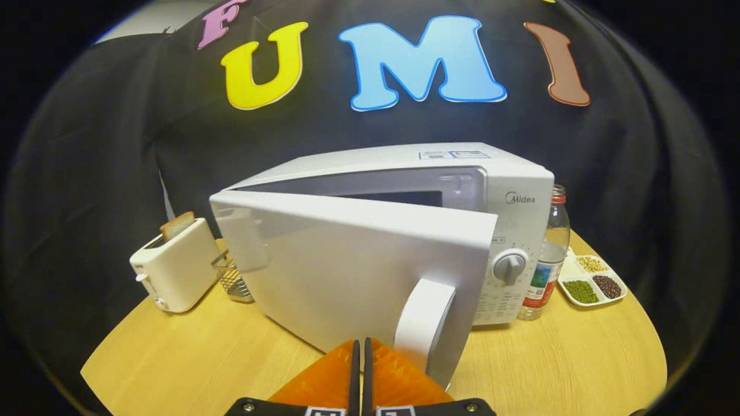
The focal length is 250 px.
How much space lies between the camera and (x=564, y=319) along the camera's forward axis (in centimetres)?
25.4

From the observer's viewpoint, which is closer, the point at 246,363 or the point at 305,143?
the point at 246,363

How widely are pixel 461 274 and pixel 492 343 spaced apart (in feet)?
0.80

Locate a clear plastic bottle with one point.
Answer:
(551, 253)

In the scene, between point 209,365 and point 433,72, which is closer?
point 209,365

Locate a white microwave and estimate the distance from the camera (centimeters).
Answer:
[519, 189], 19.8 centimeters

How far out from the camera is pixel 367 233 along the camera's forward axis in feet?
0.45

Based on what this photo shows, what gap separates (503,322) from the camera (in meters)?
0.26

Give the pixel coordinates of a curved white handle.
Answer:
[423,322]

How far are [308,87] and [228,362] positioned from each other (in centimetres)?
69.4

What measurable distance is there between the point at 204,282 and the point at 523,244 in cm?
60.8

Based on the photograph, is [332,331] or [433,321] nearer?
[433,321]

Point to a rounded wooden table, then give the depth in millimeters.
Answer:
[192,371], 232 millimeters

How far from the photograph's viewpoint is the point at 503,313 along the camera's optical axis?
0.846ft

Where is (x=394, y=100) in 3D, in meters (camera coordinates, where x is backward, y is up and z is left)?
(-0.529, 0.291, -0.056)

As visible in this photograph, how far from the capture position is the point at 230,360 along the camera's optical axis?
26.4 cm

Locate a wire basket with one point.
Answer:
(233, 276)

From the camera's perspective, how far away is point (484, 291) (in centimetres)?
24.9

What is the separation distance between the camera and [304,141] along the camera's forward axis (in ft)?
2.04

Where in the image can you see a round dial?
[509,266]

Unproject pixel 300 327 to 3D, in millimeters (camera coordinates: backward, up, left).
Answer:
(-268, -168, 88)

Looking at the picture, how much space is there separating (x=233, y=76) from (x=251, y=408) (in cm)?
86.5

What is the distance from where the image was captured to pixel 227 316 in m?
0.37
